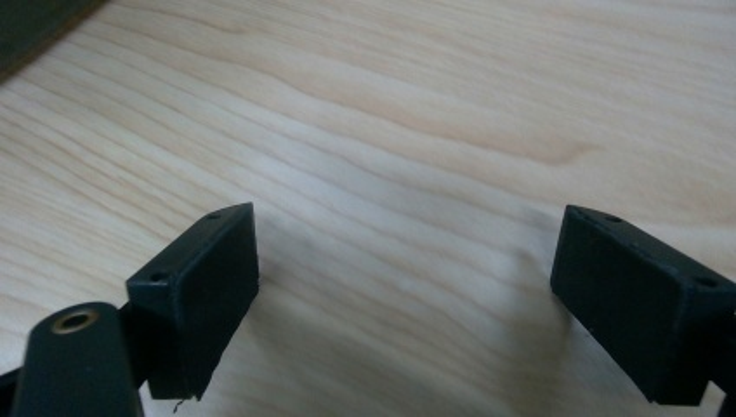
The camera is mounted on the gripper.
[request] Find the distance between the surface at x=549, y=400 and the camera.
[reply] The depth is 8.9cm.
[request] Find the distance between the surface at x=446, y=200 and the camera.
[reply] The depth is 11.3cm.
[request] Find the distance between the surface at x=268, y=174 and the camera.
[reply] The depth is 11.8cm.
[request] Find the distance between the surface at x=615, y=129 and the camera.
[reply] The depth is 12.5cm.
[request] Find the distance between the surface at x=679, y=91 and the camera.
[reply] The depth is 13.2cm.
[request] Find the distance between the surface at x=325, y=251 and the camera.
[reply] The depth is 10.6cm.
